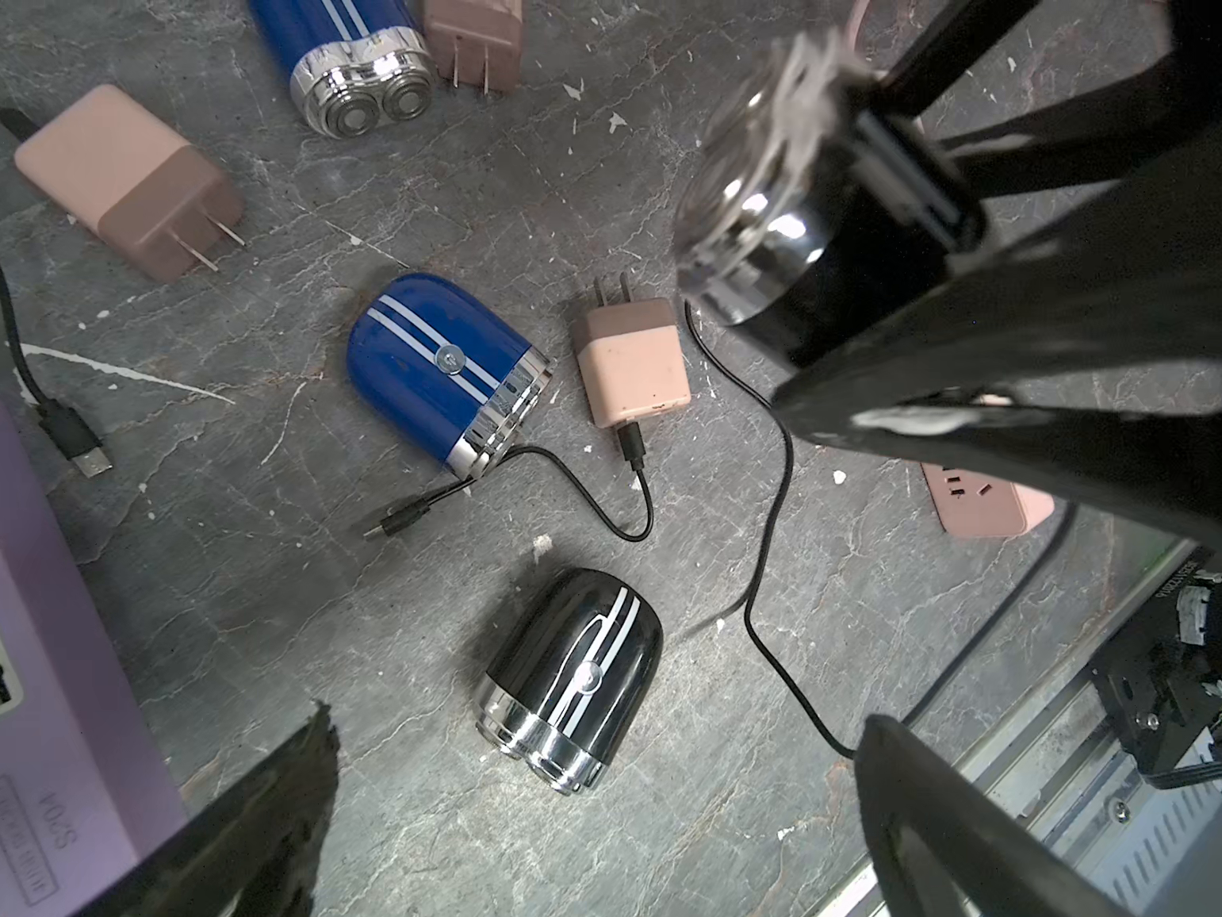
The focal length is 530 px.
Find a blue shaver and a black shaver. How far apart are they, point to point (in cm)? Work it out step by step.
Blue shaver: at (348, 47), depth ~ 19.7 cm
Black shaver: at (570, 672), depth ~ 18.8 cm
Difference across the image ~ 22.9 cm
Depth difference = 19.7 - 18.8 = 0.9 cm
Straight-line distance = sqrt(difference across the image**2 + depth difference**2) = sqrt(22.9**2 + 0.9**2) = 22.9 cm
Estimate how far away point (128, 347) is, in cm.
19.0
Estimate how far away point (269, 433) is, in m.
0.20
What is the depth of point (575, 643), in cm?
19.1
